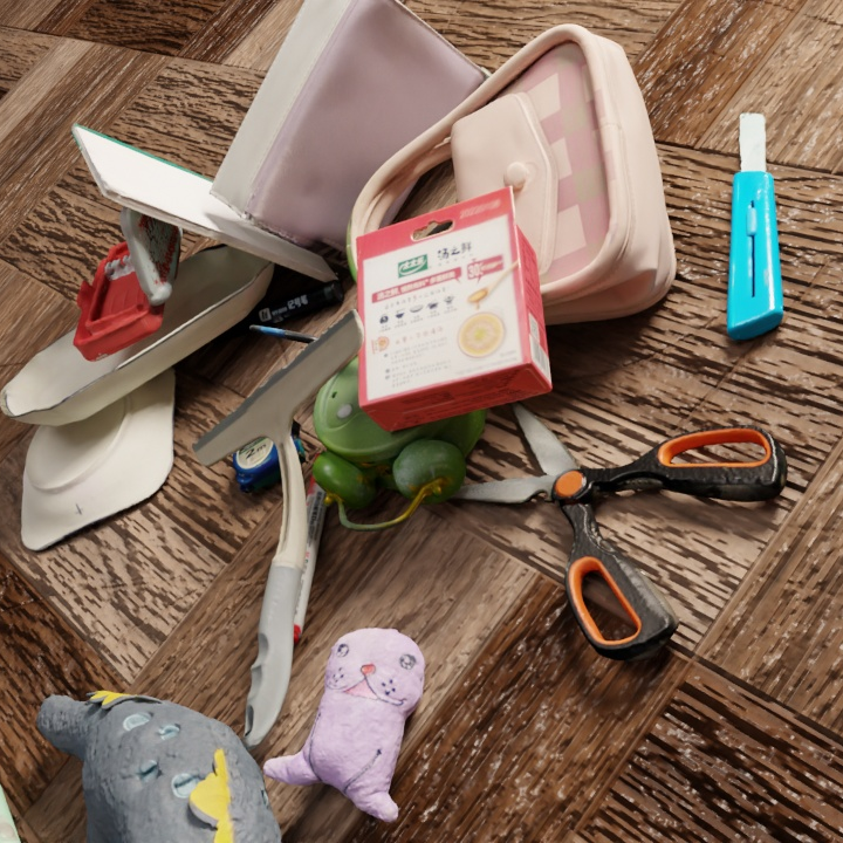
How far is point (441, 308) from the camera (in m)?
0.653
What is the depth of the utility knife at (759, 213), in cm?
72.0
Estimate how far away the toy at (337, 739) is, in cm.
63.0
